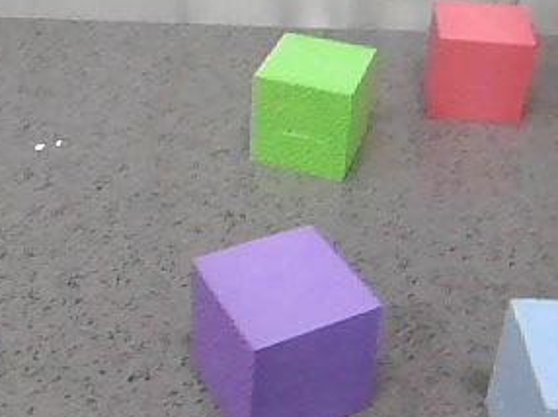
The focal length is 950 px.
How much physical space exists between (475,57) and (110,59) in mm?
262

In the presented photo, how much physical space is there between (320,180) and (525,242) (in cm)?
12.4

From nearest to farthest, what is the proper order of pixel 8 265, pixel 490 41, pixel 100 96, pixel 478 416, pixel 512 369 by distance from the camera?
pixel 512 369
pixel 478 416
pixel 8 265
pixel 490 41
pixel 100 96

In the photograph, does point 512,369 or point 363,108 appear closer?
point 512,369

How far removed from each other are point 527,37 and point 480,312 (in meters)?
0.210

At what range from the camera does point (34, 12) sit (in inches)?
29.05

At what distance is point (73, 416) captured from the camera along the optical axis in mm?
423

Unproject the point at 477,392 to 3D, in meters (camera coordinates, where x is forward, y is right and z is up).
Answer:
(0.445, 0.090, -0.083)

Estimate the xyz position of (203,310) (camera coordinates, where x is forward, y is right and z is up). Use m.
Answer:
(0.418, -0.032, -0.044)

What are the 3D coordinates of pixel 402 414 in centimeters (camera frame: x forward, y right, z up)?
(43.2, 5.5, -9.0)

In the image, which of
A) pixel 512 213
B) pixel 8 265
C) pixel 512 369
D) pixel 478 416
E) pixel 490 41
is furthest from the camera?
pixel 490 41

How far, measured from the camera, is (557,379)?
14.56 inches

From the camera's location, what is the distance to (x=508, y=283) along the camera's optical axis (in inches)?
19.93

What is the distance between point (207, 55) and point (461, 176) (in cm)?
22.2

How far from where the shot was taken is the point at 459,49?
0.608 meters

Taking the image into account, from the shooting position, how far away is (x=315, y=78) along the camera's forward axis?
55.2cm

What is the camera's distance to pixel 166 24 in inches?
29.15

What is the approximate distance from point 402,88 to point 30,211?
27.7cm

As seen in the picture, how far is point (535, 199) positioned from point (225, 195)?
184 millimetres

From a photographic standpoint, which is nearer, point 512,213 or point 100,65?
point 512,213

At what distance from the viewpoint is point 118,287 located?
1.612ft

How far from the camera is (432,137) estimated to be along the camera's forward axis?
2.037 feet

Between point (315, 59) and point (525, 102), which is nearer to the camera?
point (315, 59)
